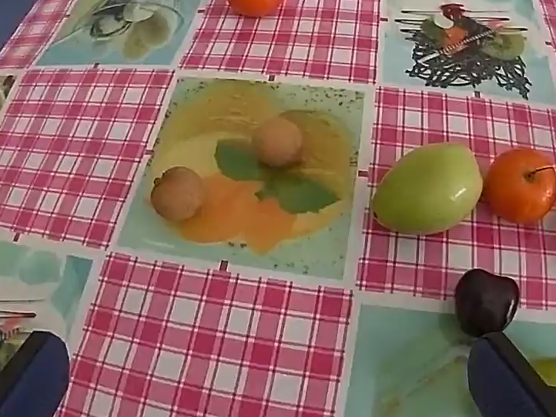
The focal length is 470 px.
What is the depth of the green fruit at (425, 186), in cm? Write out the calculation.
True size ≈ 3.8 cm
Edge pixels: (419, 147), (433, 232)
Size in the image = √((433 - 419)² + (232 - 147)²) = 86 px
Distance from the camera = focal length · true size / size in the image = 470 · 3.8 / 86 = 20.8 cm
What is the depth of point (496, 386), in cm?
8.4
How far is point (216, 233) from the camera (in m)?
0.229
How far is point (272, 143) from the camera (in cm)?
23.0
